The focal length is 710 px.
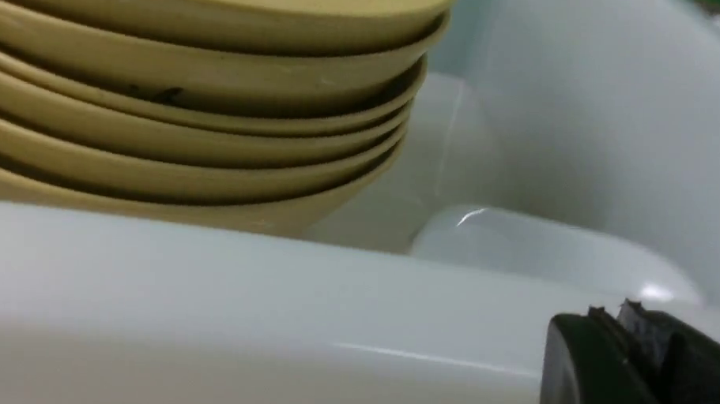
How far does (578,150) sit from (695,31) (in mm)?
100

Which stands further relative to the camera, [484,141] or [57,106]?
[484,141]

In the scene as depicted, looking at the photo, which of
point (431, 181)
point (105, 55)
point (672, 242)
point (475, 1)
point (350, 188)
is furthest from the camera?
point (475, 1)

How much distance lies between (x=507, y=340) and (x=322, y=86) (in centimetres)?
11.9

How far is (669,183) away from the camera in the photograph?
13.51 inches

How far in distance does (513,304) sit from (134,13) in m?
0.134

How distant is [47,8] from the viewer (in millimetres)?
204

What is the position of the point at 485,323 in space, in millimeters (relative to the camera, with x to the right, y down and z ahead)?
(25, 24, 144)

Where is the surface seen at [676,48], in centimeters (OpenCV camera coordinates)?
(15.7, -7.7, 35.9)

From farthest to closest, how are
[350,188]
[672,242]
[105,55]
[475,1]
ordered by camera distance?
1. [475,1]
2. [672,242]
3. [350,188]
4. [105,55]

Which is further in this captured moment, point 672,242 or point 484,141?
point 484,141

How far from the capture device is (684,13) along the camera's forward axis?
36.3 centimetres

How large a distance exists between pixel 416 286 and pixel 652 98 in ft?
0.885

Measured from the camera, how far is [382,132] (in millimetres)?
263

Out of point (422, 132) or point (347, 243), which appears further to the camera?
point (422, 132)

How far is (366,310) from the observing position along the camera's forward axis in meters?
0.141

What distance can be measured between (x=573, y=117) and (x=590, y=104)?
1.9 centimetres

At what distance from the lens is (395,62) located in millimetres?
246

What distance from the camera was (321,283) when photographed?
14.4 cm

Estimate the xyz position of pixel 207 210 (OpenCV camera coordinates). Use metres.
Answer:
(-0.051, 0.003, 0.236)

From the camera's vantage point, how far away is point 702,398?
93 millimetres

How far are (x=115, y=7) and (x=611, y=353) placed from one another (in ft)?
0.540

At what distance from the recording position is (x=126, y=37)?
20.2 centimetres
